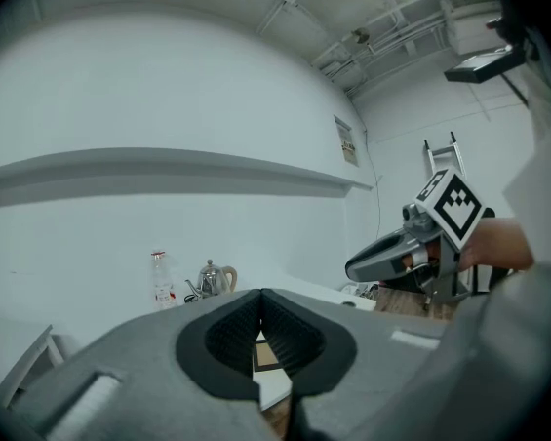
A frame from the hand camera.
How far away from the viewer does the point at x=359, y=152 sit in centimeters? Just the number. Answer: 158.2
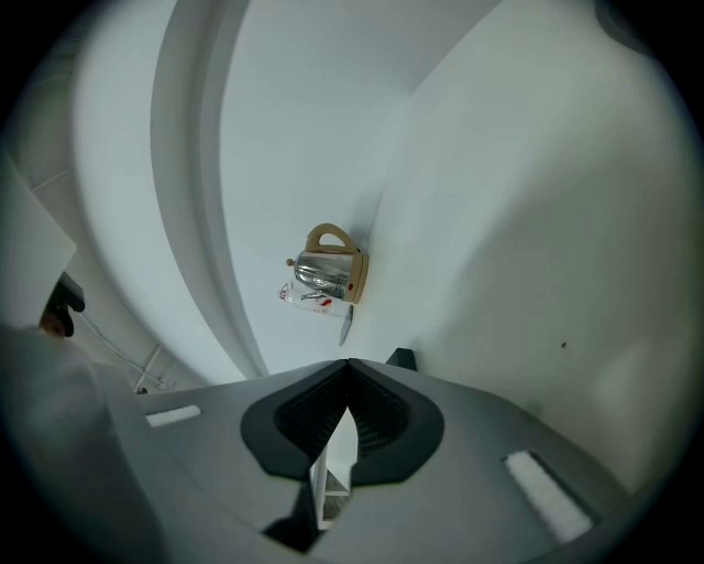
How far away from the viewer does the point at x=326, y=339 sit in centimeters? Just the number. Answer: 98.8
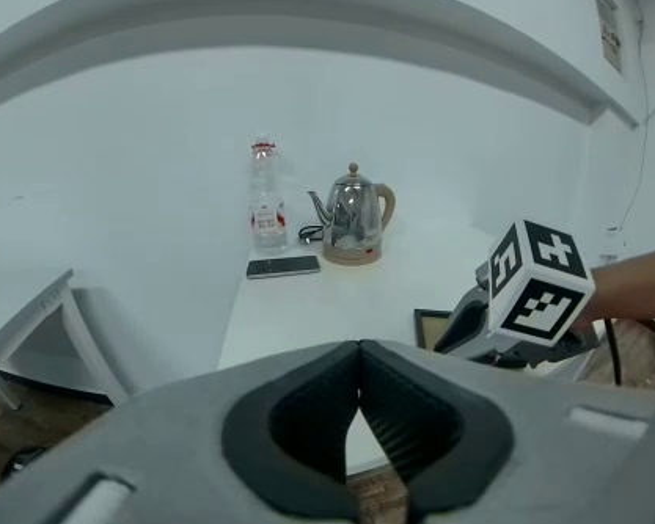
How far away from the viewer does the point at x=222, y=101 sit in centimeters? Just the number. Answer: 52.7
